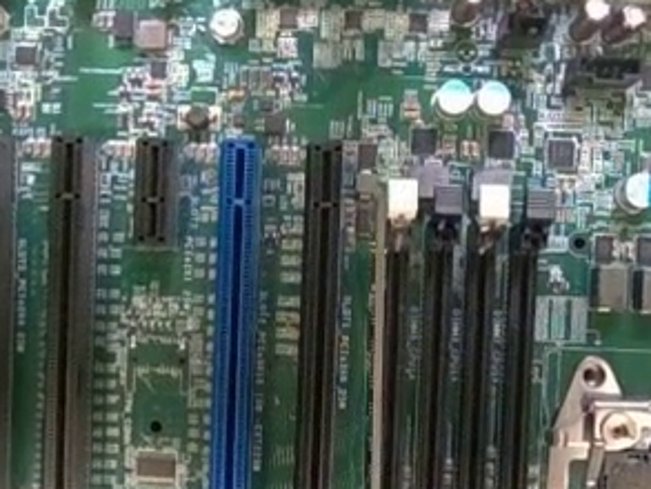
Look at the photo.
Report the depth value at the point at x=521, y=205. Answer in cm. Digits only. 21.6
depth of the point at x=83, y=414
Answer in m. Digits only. 0.208
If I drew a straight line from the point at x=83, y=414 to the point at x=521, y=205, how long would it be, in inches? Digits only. 4.6
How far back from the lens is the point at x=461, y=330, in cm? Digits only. 21.3
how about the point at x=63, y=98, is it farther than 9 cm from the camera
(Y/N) Y.
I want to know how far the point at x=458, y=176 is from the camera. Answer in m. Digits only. 0.217
